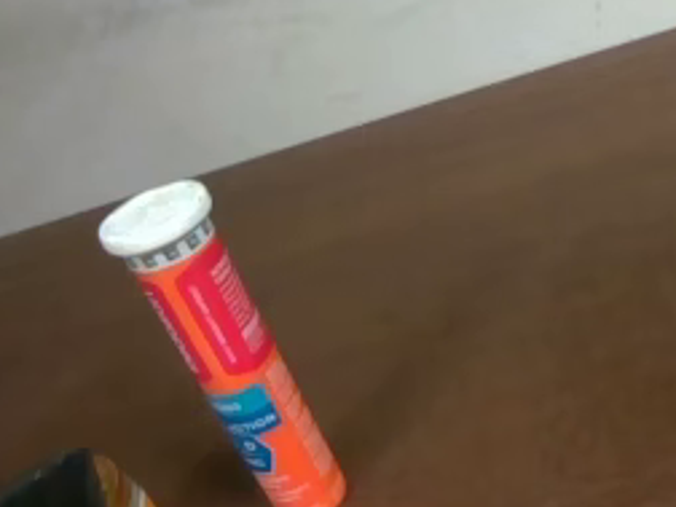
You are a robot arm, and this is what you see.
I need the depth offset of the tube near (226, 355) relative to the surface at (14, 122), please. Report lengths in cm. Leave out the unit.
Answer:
-36
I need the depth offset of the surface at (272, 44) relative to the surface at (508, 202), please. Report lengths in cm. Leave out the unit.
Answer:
14
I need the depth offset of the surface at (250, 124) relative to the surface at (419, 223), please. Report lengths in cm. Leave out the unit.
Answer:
16
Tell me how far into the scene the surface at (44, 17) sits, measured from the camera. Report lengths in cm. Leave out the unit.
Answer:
61
